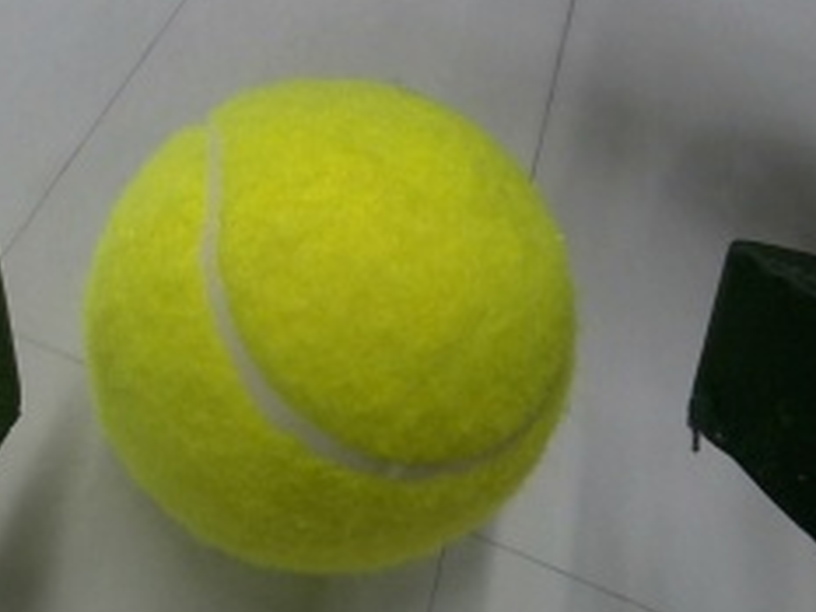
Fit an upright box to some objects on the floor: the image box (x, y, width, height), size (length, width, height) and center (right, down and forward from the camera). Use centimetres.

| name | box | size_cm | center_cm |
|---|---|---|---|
| yellow tennis ball | [84, 80, 490, 494] | [5.5, 4.6, 6.5] | [-1.5, 1.1, 10.1] |

